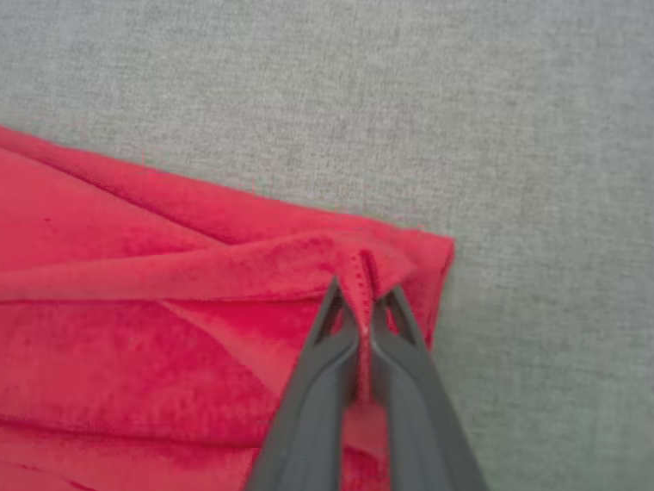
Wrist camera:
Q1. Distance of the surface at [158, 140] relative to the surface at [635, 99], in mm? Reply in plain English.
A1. The surface at [158, 140] lies at a distance from the surface at [635, 99] of about 175 mm.

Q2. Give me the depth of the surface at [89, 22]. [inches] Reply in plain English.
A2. Relative to the camera, the surface at [89, 22] sits at a depth of 7.5 in.

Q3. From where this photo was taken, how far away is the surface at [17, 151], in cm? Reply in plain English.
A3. The surface at [17, 151] lies at roughly 17.1 cm from the camera.

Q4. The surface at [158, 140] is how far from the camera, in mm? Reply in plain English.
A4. From where the picture was taken, the surface at [158, 140] is about 167 mm away.

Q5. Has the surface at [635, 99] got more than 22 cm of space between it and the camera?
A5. no

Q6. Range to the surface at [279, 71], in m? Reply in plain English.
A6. The depth of the surface at [279, 71] is 0.166 m.

